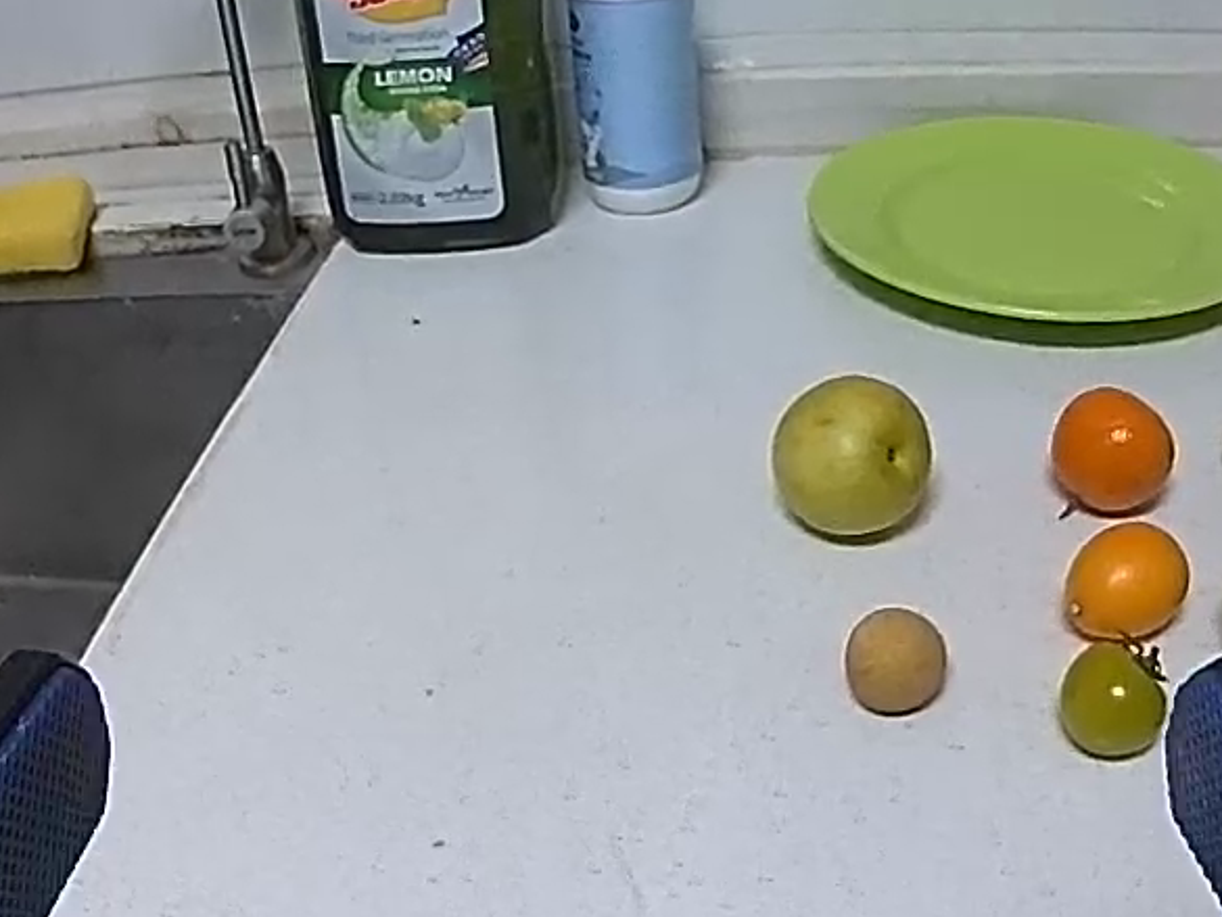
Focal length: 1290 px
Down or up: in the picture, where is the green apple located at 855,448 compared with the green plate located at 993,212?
Down.
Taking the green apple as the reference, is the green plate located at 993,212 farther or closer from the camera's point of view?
Farther.
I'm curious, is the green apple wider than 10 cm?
No.
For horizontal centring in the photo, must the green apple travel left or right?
Left.
